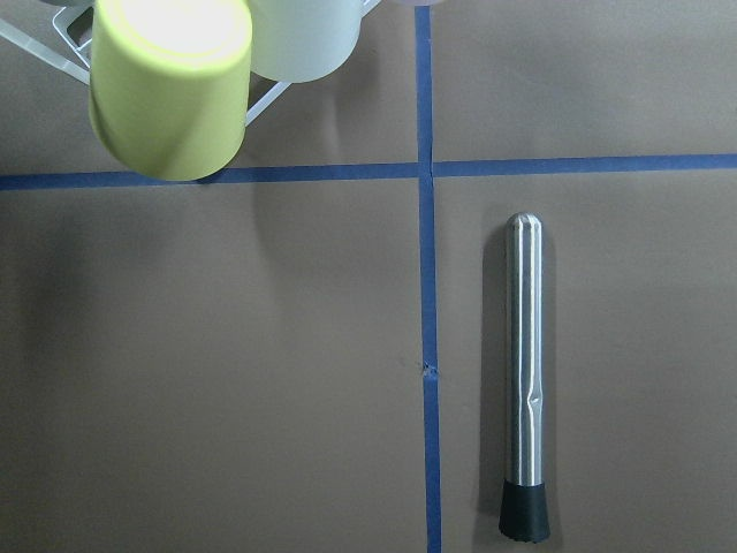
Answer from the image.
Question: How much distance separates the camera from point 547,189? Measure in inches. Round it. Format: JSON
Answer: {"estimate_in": 14}

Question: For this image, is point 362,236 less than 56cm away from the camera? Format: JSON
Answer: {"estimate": true}

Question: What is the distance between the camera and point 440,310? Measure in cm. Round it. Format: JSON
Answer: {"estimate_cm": 35}

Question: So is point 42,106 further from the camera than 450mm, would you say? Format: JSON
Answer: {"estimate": false}

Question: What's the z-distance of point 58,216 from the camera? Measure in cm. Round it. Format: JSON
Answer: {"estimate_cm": 35}

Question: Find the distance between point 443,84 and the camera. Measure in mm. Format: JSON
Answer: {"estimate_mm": 348}

